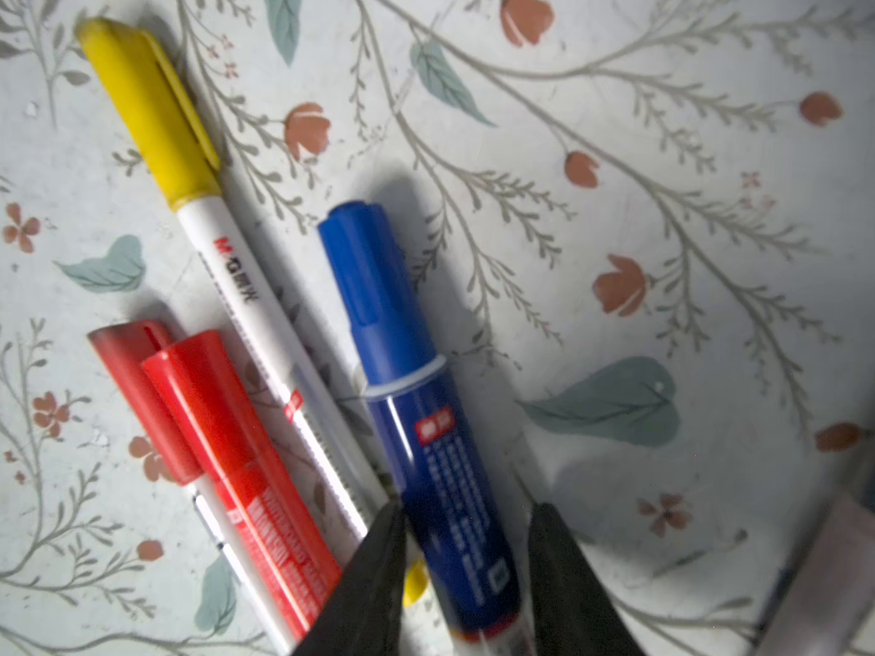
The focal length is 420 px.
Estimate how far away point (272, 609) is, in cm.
10.5
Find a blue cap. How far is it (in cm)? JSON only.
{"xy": [389, 332], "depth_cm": 8.4}
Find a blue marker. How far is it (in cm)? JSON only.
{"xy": [411, 394], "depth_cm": 8.3}
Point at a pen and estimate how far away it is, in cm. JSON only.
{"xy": [858, 556], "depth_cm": 8.0}
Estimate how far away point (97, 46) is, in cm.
9.1
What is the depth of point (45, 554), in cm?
13.0
